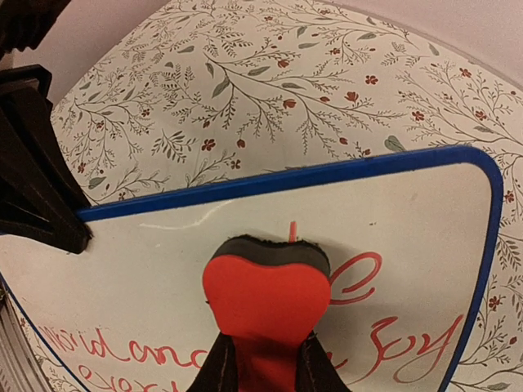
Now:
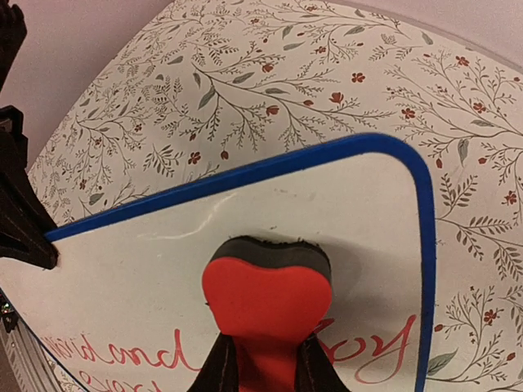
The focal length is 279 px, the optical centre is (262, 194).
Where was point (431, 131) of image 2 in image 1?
[439, 133]
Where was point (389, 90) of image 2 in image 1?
[400, 93]
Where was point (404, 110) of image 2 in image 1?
[414, 113]
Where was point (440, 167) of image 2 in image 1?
hidden
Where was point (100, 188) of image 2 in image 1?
[101, 172]
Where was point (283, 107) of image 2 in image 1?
[300, 101]
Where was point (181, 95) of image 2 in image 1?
[193, 84]
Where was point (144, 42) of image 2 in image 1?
[151, 30]
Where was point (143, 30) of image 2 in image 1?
[149, 19]
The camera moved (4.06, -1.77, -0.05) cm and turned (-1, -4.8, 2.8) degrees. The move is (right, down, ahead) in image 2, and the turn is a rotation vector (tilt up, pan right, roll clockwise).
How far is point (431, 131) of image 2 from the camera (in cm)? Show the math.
Match in image 1: (439, 133)
Lens distortion: too large to triangulate
Depth ≈ 24.2 cm
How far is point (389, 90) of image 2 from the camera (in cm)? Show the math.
Match in image 1: (400, 93)
Lens distortion: too large to triangulate
Depth ≈ 27.3 cm
